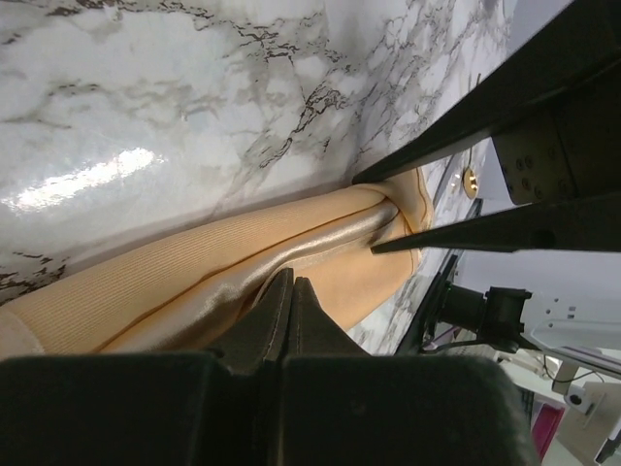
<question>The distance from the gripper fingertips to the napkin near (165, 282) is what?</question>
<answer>About 6.0 cm from the napkin near (165, 282).</answer>
